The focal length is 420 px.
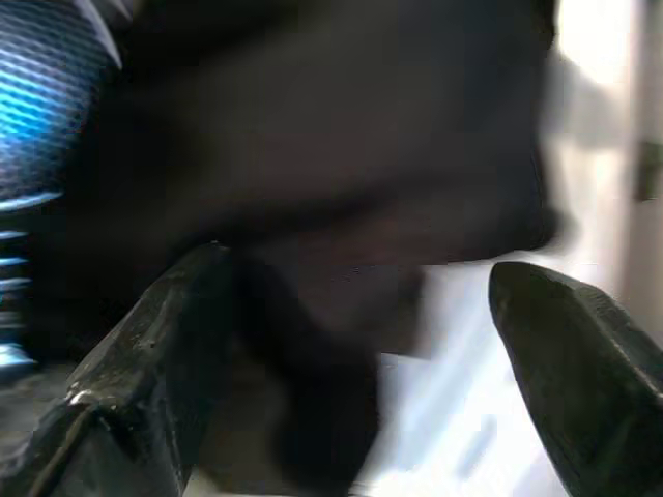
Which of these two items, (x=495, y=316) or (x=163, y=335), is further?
(x=495, y=316)

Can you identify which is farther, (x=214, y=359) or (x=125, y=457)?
(x=214, y=359)

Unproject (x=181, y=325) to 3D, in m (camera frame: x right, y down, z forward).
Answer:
(-0.025, 0.013, 0.069)

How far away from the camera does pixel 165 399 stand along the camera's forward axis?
0.208 feet

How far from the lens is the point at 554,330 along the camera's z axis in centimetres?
7.6

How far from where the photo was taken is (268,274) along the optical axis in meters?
0.105

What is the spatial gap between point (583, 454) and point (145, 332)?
73mm

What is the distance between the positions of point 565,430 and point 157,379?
0.068 m

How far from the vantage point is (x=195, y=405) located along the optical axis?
7.3cm

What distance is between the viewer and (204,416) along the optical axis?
76 mm

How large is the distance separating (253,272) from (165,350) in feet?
0.134

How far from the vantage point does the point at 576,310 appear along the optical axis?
71mm

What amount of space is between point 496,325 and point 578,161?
0.505ft

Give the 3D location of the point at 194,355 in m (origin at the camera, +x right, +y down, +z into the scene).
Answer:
(-0.024, 0.019, 0.072)

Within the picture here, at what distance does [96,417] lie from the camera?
0.054 m

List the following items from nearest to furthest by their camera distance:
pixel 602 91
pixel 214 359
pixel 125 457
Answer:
pixel 125 457 → pixel 214 359 → pixel 602 91

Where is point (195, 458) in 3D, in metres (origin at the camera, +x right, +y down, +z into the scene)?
(-0.025, 0.038, 0.074)

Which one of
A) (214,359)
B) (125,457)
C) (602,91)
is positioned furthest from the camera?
(602,91)

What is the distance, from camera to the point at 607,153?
0.230 m

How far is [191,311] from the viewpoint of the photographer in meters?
0.072
